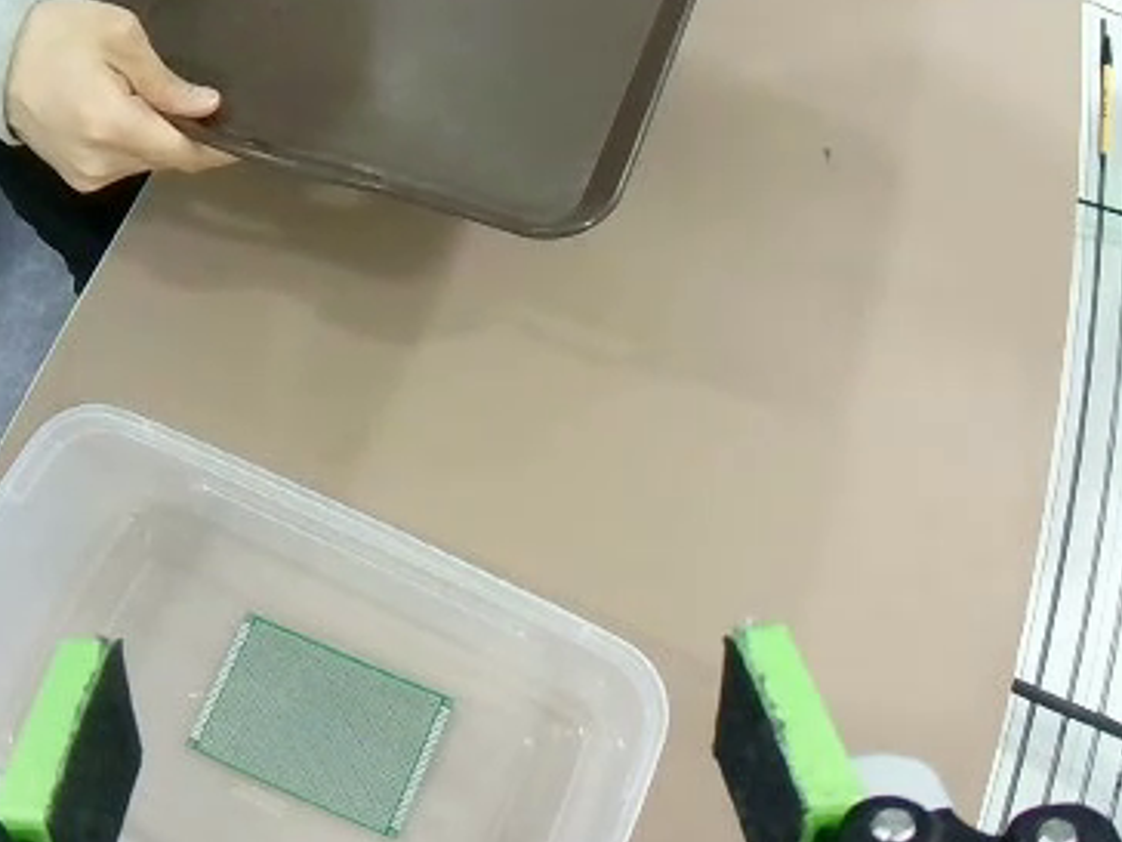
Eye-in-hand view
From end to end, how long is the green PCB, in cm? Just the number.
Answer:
11.8
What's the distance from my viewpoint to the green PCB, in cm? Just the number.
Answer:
54.5
